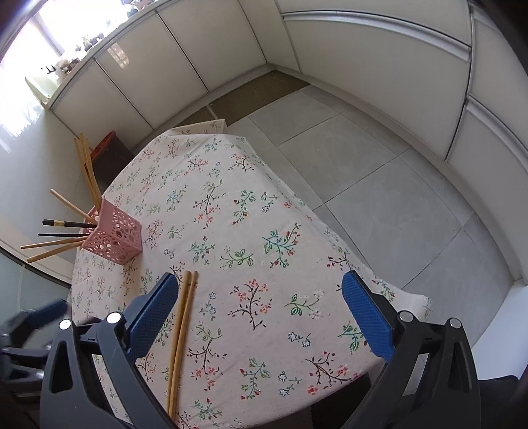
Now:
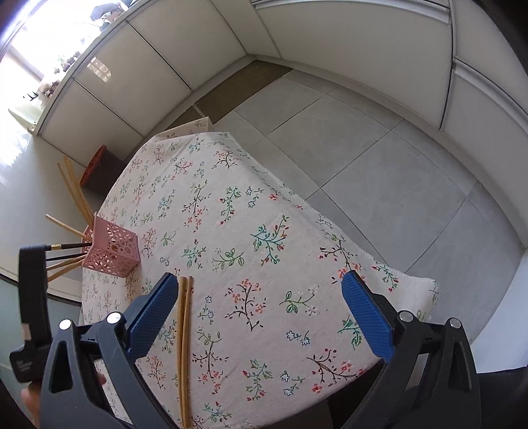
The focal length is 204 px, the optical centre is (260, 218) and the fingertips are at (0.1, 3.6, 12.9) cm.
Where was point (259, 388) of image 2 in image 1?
[255, 387]
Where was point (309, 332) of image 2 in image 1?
[311, 334]
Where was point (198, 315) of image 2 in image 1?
[199, 311]
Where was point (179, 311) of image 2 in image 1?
[180, 305]
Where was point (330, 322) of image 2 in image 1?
[331, 326]
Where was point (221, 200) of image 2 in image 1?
[235, 201]
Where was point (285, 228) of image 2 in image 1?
[297, 235]
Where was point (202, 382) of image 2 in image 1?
[195, 377]
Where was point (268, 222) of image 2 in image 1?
[281, 228]
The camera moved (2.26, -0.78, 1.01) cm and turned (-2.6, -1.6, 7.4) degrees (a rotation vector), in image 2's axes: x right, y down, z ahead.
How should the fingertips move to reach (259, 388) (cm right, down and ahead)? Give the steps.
Same point in image 1: (255, 387)
Lens distortion: too large to triangulate
Estimated depth ≈ 15.9 cm
Right of the camera ≈ -0.1 cm
Down from the camera ≈ 17.9 cm
Offset = (right, down, depth) - fingertips = (-0.1, 17.9, 15.9) - (0.1, 3.6, 12.9) = (-0.2, 14.3, 3.0) cm
Between the fingers? no
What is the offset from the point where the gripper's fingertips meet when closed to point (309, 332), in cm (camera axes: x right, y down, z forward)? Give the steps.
Same point in image 1: (311, 334)
Lens distortion: too large to triangulate
Estimated depth ≈ 16.6 cm
Right of the camera ≈ 4.6 cm
Down from the camera ≈ 10.7 cm
Offset = (right, down, depth) - fingertips = (4.6, 10.7, 16.6) - (0.1, 3.6, 12.9) = (4.5, 7.1, 3.7) cm
Between the fingers? no
